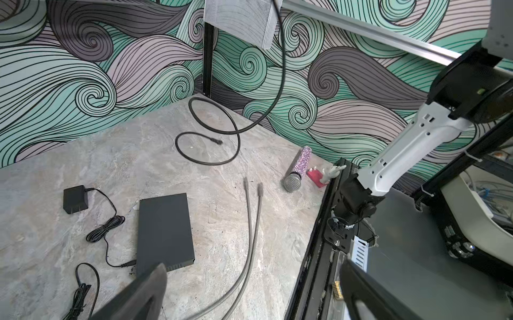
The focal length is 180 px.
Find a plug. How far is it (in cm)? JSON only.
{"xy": [75, 197], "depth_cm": 39.4}
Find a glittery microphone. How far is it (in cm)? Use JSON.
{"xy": [292, 179], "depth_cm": 55.3}
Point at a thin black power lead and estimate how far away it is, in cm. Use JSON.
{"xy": [237, 131], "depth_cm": 73.5}
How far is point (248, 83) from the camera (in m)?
0.83
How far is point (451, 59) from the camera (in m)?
0.48
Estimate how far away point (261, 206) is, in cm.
51.2
